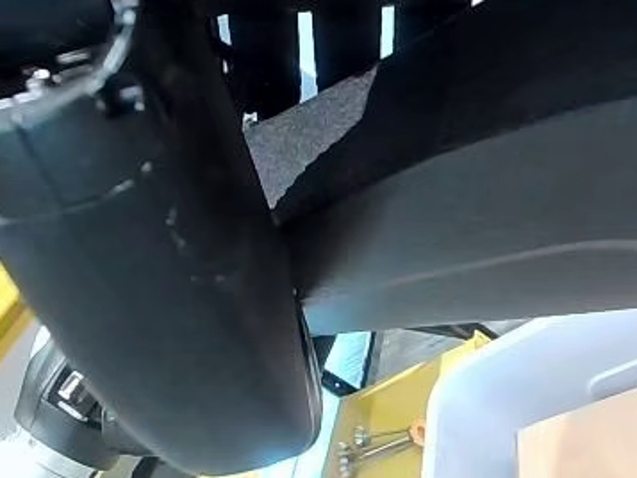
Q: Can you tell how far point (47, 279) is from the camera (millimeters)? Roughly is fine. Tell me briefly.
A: The distance from the camera to point (47, 279) is 74 mm.
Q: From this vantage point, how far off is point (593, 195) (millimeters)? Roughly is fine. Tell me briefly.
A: From where the picture was taken, point (593, 195) is about 81 mm away.
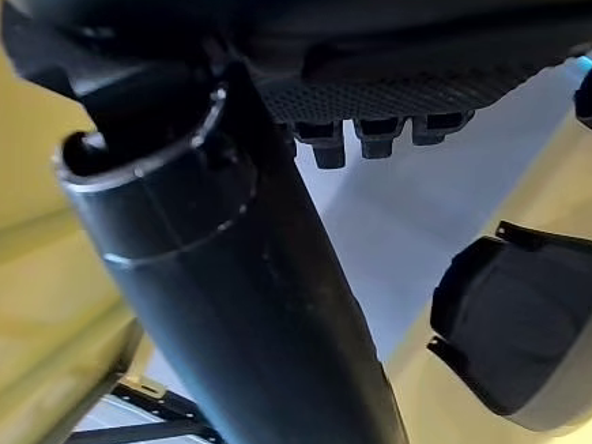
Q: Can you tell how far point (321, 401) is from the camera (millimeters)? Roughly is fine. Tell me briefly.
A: The distance from the camera to point (321, 401) is 66 mm.
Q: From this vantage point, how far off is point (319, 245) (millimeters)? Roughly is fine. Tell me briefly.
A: From where the picture was taken, point (319, 245) is about 63 mm away.
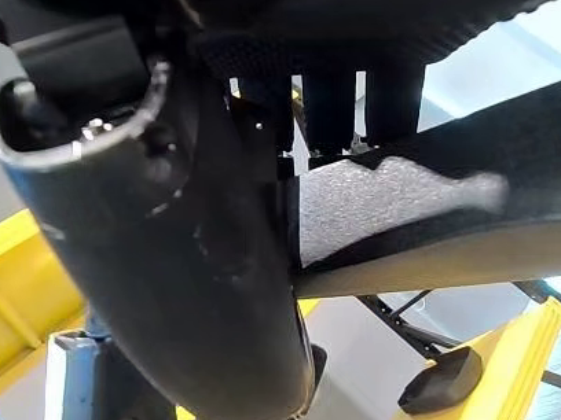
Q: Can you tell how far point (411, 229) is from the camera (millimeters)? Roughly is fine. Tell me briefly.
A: The distance from the camera to point (411, 229) is 81 mm.
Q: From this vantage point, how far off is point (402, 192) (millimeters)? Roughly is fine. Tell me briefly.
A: From where the picture was taken, point (402, 192) is about 85 mm away.
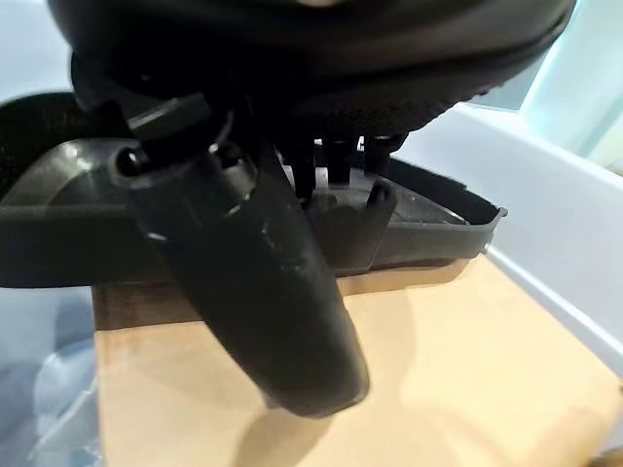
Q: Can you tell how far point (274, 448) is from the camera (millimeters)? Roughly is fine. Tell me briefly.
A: The distance from the camera to point (274, 448) is 105 mm.
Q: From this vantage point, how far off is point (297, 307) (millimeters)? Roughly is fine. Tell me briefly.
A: From where the picture was taken, point (297, 307) is about 69 mm away.
